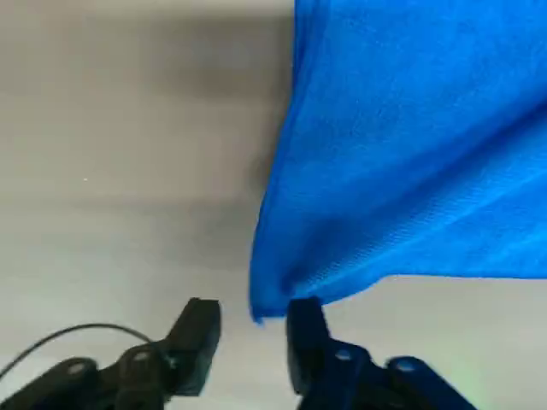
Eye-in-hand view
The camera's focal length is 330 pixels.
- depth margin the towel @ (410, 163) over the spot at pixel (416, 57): 1.2 inches
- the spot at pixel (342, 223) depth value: 7.8 inches
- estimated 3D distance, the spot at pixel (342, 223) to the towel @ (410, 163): 2.0 inches
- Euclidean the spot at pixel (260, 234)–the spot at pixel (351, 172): 2.8 inches
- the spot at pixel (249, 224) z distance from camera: 8.4 inches
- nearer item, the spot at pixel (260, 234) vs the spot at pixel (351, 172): the spot at pixel (351, 172)
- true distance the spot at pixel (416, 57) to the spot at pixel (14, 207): 10.2 inches
